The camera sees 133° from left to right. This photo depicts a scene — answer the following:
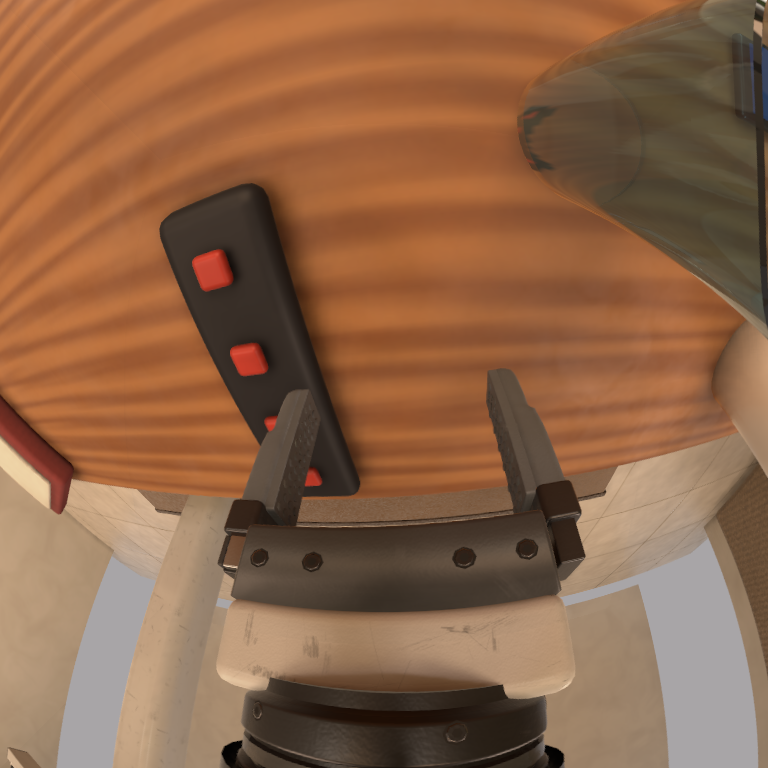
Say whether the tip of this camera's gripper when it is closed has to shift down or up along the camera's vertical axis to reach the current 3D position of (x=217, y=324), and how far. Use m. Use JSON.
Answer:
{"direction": "up", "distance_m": 0.032}

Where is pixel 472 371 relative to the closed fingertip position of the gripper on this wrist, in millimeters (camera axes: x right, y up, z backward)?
(40, 11, -39)

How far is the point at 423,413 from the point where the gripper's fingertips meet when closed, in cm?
6.2

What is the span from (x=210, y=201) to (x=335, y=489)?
0.182 meters

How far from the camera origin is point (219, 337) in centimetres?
14.1

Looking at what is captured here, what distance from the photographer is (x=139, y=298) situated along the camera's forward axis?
0.145m

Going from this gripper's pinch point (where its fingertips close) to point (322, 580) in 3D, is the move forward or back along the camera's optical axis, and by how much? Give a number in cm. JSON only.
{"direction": "back", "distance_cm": 7.2}

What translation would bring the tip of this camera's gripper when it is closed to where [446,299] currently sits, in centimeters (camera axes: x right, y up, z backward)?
(2.2, 4.3, -1.4)

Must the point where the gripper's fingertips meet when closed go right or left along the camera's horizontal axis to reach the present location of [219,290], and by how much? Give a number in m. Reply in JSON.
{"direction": "left", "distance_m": 0.076}

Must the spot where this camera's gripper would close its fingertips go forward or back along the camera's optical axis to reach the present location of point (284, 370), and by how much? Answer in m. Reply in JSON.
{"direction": "forward", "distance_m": 0.021}

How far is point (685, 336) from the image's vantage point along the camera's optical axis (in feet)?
0.472

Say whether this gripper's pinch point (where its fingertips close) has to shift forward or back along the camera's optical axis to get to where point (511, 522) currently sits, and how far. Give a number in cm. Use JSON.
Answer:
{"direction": "back", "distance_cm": 6.8}

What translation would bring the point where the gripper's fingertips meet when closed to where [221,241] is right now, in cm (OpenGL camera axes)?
(-7.0, 6.1, 1.8)

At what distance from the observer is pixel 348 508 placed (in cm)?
109.2

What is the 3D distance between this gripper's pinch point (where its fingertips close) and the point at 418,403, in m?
0.056

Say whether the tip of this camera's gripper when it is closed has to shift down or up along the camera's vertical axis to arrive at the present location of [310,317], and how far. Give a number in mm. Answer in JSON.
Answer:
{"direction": "up", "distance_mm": 36}

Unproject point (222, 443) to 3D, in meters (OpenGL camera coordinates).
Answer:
(-0.116, -0.043, -0.216)

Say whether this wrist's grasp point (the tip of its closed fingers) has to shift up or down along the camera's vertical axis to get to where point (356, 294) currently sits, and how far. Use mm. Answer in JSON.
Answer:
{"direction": "up", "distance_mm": 45}

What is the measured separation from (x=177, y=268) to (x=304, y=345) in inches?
2.72

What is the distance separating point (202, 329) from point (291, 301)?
4.7 cm
